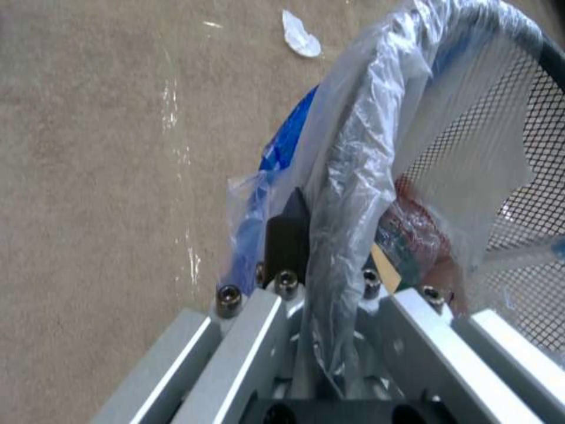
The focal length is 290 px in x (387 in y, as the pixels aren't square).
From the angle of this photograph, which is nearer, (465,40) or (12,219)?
(465,40)

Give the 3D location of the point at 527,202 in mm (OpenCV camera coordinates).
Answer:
(152, -4, 180)

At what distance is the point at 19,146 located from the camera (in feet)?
1.34

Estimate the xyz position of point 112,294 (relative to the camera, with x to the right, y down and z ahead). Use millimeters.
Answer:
(-247, 91, 413)

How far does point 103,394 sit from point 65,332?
8.0 cm

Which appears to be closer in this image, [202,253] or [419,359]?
[419,359]

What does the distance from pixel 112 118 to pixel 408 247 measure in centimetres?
47.9

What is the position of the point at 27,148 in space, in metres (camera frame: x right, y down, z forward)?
(-0.370, -0.067, 0.411)

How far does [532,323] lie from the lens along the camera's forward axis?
0.19 metres

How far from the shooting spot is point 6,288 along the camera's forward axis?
14.26 inches

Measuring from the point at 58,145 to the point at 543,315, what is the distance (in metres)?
0.58

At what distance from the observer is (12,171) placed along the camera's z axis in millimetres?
397

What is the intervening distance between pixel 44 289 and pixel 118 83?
0.892ft

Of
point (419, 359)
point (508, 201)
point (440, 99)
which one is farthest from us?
point (508, 201)

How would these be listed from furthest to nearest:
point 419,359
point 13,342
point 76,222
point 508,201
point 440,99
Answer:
point 76,222 → point 13,342 → point 508,201 → point 440,99 → point 419,359

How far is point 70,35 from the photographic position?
481 mm

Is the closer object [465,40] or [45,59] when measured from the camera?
[465,40]

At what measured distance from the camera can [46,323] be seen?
37.1 cm

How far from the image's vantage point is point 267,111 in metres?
0.63

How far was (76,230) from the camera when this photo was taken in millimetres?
413

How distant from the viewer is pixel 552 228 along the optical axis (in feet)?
0.58

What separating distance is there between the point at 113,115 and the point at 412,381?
53.6 cm

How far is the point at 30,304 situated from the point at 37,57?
28.9cm
